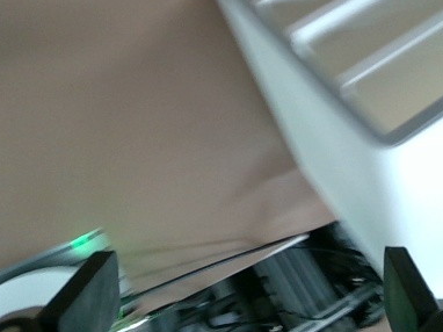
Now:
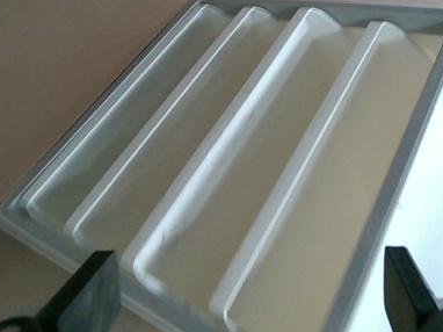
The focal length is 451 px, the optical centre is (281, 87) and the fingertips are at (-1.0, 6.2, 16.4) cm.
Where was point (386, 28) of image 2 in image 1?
out of view
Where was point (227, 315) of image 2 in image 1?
[351, 85]
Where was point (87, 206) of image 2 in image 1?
out of view
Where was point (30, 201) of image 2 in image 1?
out of view
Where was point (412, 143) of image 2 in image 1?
out of view
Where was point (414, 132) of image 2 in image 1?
out of view
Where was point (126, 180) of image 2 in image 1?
out of view
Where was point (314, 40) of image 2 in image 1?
out of view
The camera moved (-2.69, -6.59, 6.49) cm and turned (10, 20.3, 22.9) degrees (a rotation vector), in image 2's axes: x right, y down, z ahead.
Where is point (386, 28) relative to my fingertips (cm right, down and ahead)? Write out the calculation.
In image 1: out of view, so can't triangulate
Depth: about 37.4 cm
Right of the camera = (x - centre x) * depth / focal length = (386 - 281) * 37.4 / 451 = 8.7 cm
Down from the camera = (y - centre y) * depth / focal length = (28 - 87) * 37.4 / 451 = -4.9 cm
From the fingertips = (right, down, depth) - fingertips = (8.7, -4.9, 37.4) - (-1.0, 6.2, 16.4) = (9.7, -11.1, 21.0) cm
Between the fingers? no
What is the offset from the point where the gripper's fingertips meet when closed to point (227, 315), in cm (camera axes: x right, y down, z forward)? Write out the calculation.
In image 1: (351, 85)
Lens distortion: small
With the camera's turn undone = (351, 85) rotated by (-10, -20.3, -22.9) degrees = (203, 168)
Parallax in y = 168 - 315 = -147 px
Pixels from centre = 168 - 87 = 81 px
Depth = (focal length * move down - pixels from centre * move ahead) / parallax = (451 * (-6.59) - 81 * 6.49) / (-147) = (-2972.09 - 525.69) / (-147) = -3497.78 / (-147) = 23.8 cm
Right of the camera = (x - centre x) * depth / focal length = (227 - 281) * 23.8 / 451 = -2.8 cm
Down from the camera = (y - centre y) * depth / focal length = (315 - 87) * 23.8 / 451 = 12.0 cm
From the fingertips = (right, down, depth) - fingertips = (-2.8, 12.0, 23.8) - (-1.0, 6.2, 16.4) = (-1.8, 5.8, 7.4) cm
Between the fingers? no
